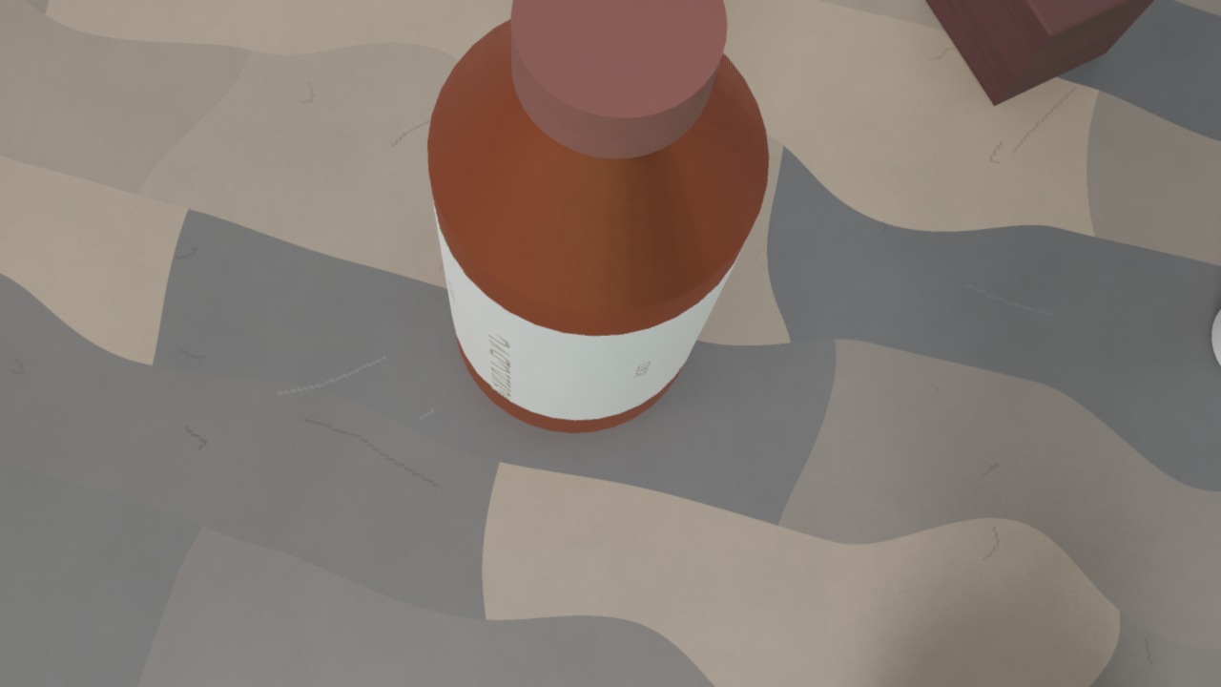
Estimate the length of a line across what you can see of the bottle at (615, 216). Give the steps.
Physical span ≈ 5.4 cm
Endpoints: (435, 216), (756, 216)
Span in pixels = 756 - 435 = 321 px
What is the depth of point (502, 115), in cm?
18.6
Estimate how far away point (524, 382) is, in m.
0.254
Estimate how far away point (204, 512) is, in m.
0.279
